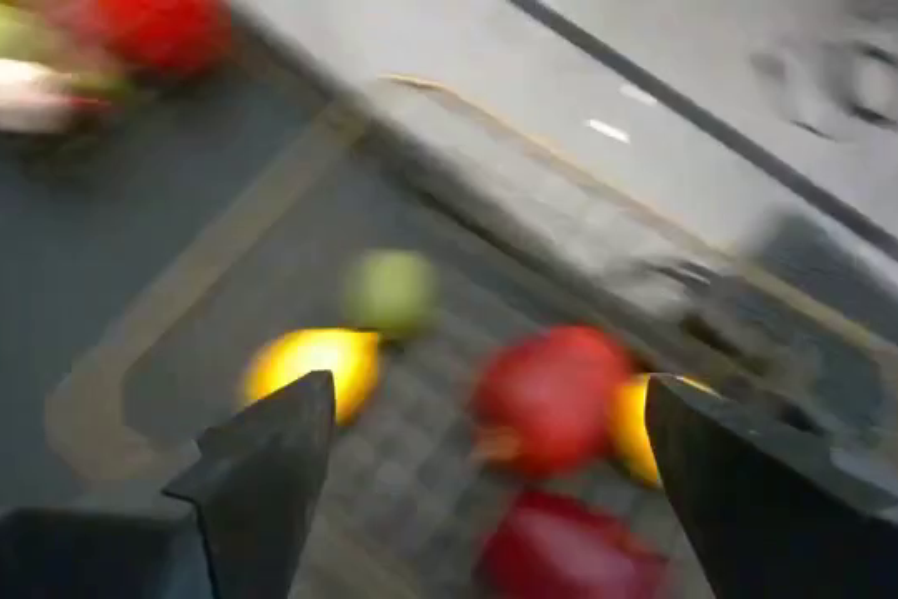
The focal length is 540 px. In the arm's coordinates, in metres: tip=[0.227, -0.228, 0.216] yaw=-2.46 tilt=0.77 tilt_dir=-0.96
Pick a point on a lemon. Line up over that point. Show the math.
Lemon: pixel (338, 350)
Spot straight below the gripper: (437, 487)
Error right in the picture: about -0.058 m
Error up in the picture: about 0.069 m
Picture right, in the arm's axes = (cos(yaw), sin(yaw)) = (cos(-2.46), sin(-2.46)) = (-0.777, -0.630)
Picture up, in the arm's axes = (-sin(yaw), cos(yaw)) = (0.630, -0.777)
Move = error right * picture right + error up * picture up = -0.058 * (-0.777, -0.630) + 0.069 * (0.630, -0.777) = (0.089, -0.017) m
New position = tip + move = (0.227, -0.228) + (0.089, -0.017) = (0.316, -0.245) m
Distance to move = sqrt(0.089^2 + (-0.017)^2) = 0.091 m
Lined up before the move (within 0.02 m)? 0.091 >= 0.02, so no
